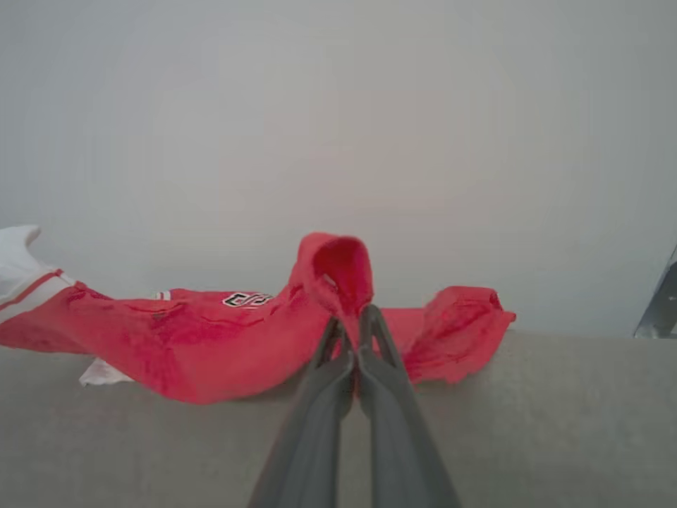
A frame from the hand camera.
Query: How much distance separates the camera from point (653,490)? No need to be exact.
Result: 18 centimetres
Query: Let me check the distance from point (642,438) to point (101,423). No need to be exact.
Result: 41 centimetres
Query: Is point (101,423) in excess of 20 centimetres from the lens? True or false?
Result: true
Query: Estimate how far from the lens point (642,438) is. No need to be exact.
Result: 20 centimetres
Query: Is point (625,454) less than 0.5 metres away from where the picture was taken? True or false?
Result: true
